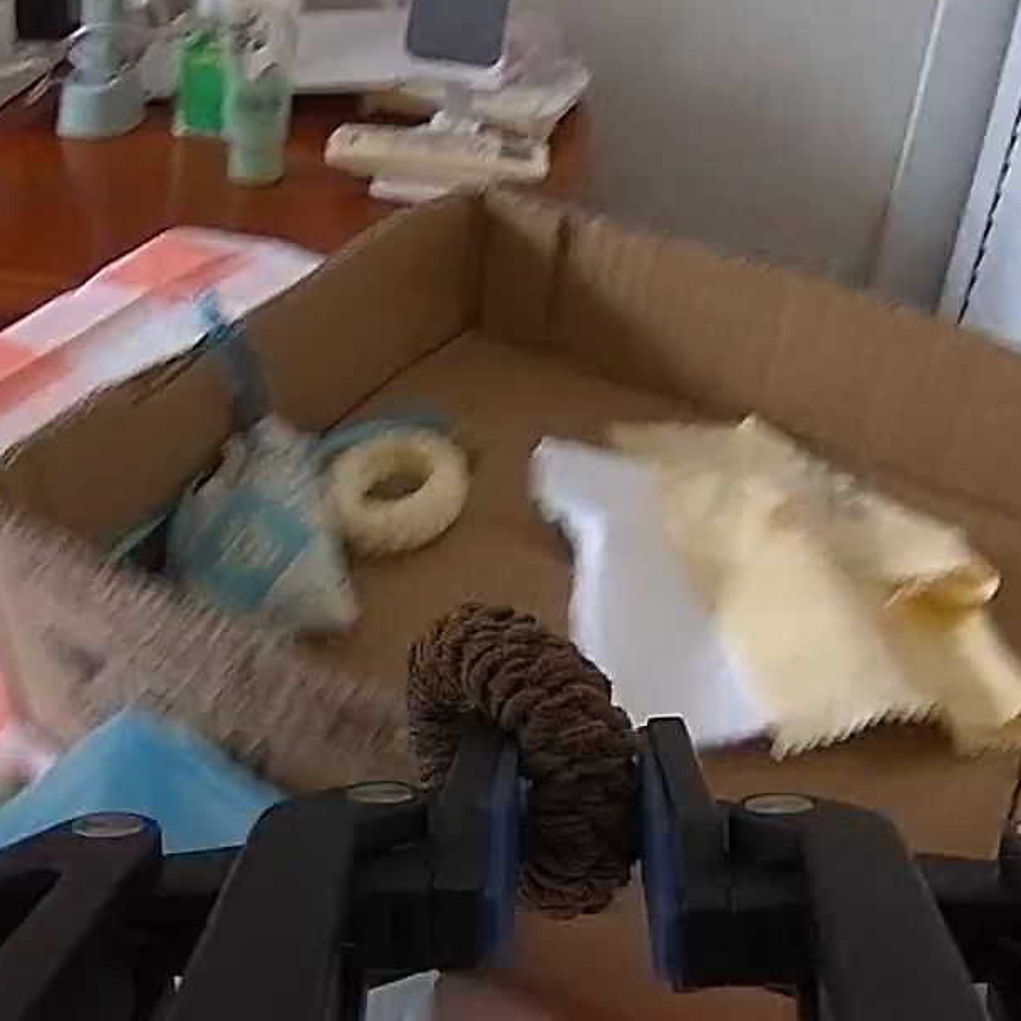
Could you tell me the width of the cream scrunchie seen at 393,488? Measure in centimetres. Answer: 4.2 cm
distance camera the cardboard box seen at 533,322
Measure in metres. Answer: 0.469 m
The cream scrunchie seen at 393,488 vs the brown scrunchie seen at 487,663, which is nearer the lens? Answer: the brown scrunchie
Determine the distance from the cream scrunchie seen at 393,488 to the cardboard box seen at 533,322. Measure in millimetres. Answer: 116 mm
